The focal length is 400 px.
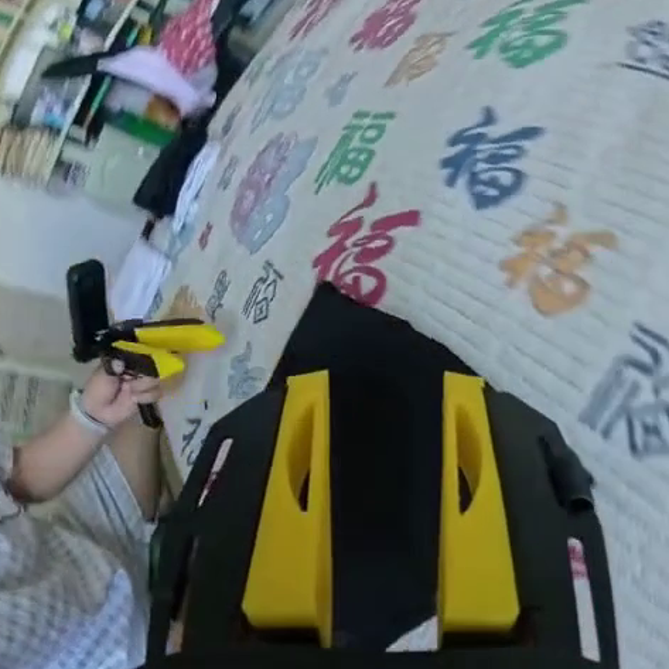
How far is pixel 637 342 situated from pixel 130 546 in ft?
2.663

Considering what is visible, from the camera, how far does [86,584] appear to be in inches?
18.66

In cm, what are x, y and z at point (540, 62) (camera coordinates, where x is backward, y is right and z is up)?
(-26.9, 16.5, 24.0)

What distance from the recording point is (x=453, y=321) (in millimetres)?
280

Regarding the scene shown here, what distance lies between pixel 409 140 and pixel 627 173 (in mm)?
210

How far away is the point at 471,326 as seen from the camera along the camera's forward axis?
26.8cm

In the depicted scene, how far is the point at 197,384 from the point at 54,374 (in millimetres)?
2263

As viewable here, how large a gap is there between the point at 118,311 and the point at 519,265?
0.953m

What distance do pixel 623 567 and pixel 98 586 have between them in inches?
26.99

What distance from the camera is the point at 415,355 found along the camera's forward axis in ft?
0.951

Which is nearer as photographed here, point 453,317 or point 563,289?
point 563,289

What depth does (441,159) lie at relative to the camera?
32.3cm

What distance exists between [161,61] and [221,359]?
4.019 feet

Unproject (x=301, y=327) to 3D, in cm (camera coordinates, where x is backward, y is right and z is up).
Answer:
(-39.3, -3.3, 0.7)

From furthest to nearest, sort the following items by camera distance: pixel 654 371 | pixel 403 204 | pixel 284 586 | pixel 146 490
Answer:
1. pixel 146 490
2. pixel 403 204
3. pixel 654 371
4. pixel 284 586

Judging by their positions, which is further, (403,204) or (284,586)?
(403,204)

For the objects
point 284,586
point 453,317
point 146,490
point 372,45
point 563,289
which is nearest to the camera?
point 284,586

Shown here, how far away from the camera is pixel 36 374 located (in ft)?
6.945

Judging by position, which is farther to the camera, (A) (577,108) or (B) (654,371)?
(A) (577,108)

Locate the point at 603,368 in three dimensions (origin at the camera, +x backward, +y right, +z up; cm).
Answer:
(-19.4, 15.5, -1.6)

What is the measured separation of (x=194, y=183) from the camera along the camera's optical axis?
2.587 feet

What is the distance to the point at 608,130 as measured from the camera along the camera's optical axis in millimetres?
217

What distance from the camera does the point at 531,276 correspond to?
0.795 feet
